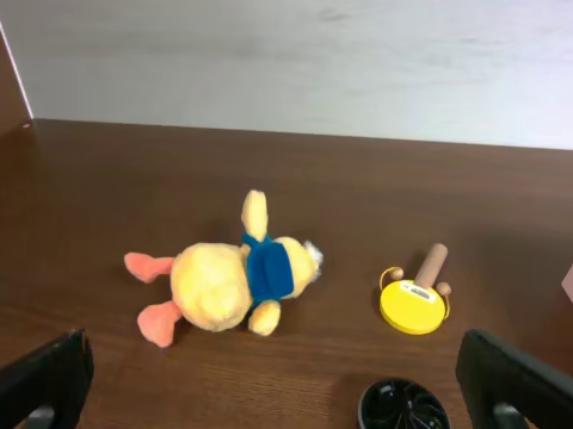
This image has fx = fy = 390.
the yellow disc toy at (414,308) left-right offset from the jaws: 11.1 cm right
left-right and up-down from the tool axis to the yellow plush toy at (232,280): 3.2 cm left, 9.4 cm down
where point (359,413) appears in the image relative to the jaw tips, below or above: below
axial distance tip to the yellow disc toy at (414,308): 17.6 cm
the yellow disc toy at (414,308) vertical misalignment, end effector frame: 13.1 cm down
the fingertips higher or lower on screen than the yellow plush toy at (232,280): lower
